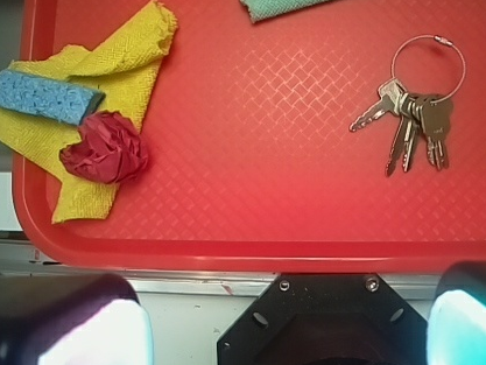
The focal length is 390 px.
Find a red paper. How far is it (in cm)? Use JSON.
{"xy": [106, 147], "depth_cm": 23.8}
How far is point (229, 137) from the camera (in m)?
0.28
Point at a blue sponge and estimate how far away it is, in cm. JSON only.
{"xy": [43, 93], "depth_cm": 25.4}
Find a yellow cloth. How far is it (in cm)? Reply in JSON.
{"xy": [128, 60], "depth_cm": 26.0}
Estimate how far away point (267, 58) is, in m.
0.28
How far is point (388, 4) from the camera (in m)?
0.28
